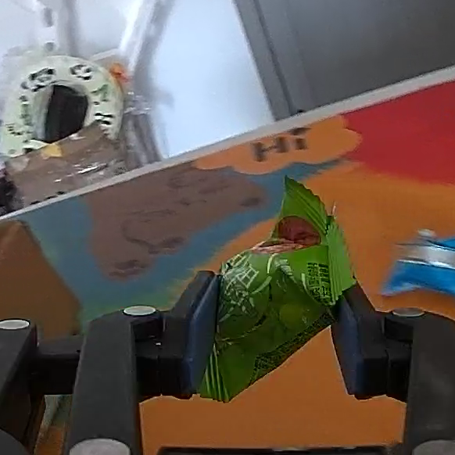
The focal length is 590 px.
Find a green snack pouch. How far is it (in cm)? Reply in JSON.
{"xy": [279, 296], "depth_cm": 12.8}
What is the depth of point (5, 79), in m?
1.664
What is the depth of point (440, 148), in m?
0.457
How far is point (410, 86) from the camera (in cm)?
58.6
